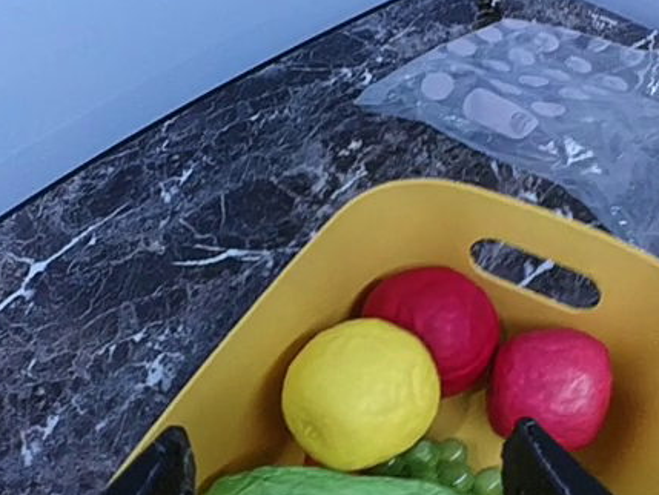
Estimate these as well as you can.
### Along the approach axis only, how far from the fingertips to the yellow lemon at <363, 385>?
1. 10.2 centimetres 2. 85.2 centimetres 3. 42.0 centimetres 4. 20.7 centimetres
1.

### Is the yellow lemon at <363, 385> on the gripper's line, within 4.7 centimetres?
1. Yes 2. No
2.

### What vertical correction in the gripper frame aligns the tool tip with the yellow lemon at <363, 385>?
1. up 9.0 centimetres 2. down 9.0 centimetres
2.

